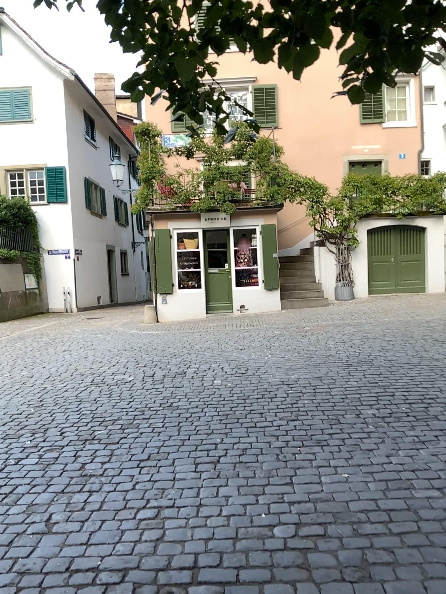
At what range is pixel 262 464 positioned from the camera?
3633 mm

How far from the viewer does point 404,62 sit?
238cm

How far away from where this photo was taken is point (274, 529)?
2.77m

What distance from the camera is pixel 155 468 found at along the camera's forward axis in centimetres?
366

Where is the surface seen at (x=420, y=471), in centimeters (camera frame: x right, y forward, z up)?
(134, 335, -120)

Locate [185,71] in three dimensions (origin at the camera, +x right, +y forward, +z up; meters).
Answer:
(-0.17, 2.23, 1.01)

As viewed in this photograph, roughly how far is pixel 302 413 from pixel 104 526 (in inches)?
91.2

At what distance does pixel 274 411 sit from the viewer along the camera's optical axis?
4816 millimetres

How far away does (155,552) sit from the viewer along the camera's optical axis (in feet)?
8.57

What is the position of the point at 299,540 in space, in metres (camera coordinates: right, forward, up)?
(0.41, 2.65, -1.32)

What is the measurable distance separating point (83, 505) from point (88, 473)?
0.51m

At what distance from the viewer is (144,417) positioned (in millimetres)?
4891

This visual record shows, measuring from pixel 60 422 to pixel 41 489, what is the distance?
1.51m

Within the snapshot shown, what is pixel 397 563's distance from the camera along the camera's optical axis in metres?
2.41

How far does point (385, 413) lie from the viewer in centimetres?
449
